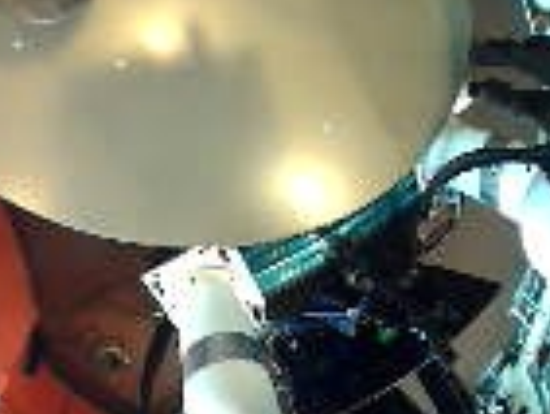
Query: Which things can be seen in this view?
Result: A large pale rounded surface, a white tube with a dark band, a white plate, black cables, dark equipment and something orange-red on the left.
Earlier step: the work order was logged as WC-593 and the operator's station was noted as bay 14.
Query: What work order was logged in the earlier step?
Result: WC-593
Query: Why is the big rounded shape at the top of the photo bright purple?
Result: It isn't purple; it is a pale, yellowish-beige colour.
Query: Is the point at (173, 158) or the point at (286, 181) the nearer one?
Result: The point at (173, 158)
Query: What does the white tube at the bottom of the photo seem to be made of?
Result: It seems to be made of plastic.
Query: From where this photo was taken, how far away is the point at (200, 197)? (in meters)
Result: 0.310 meters
